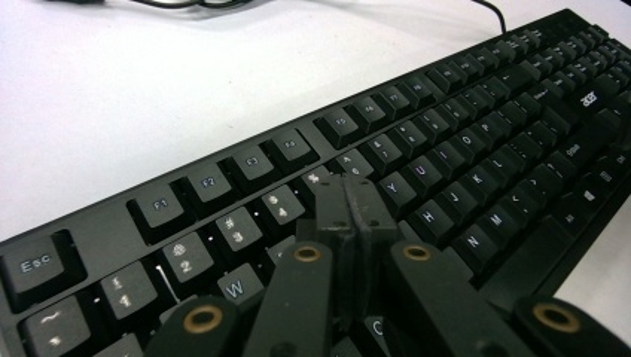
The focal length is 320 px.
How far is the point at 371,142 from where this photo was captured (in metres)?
0.146

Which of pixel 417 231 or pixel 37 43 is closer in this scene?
pixel 417 231

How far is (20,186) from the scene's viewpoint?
0.413 ft

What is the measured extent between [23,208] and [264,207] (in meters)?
0.092

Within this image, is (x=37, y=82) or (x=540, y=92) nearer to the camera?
(x=37, y=82)

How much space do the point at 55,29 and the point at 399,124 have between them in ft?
0.629

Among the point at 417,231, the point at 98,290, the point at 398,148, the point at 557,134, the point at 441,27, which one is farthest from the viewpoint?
the point at 441,27

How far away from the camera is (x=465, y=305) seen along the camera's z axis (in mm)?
53

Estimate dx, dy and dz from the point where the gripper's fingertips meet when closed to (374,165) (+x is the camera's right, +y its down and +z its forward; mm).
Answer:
(16, -12, 30)

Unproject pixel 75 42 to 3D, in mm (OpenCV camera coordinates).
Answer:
(-129, -73, 172)

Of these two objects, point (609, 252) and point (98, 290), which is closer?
point (98, 290)

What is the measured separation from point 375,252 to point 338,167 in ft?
0.218

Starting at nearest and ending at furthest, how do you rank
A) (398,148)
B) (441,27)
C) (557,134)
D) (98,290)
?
(98,290) < (398,148) < (557,134) < (441,27)

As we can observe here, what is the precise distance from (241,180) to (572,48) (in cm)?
27.1

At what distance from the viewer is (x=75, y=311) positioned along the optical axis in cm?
9.1

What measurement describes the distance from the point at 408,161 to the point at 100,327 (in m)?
0.131

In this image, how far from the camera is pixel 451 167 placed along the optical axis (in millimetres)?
148

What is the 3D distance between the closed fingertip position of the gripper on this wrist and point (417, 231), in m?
0.037

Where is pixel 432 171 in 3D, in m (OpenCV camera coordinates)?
(0.053, -0.003, 0.144)

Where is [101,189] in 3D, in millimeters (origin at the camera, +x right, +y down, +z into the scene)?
(-87, 5, 132)

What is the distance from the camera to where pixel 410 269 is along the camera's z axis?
0.204ft

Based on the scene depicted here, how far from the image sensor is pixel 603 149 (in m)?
0.189

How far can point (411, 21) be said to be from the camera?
0.258 meters

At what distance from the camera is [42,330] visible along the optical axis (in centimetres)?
8.7

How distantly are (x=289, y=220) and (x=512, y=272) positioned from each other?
93 mm

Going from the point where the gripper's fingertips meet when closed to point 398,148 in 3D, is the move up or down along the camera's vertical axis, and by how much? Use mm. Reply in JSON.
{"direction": "up", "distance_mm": 21}

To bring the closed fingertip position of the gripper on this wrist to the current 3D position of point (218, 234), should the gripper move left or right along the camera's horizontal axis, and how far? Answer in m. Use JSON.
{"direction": "left", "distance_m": 0.044}
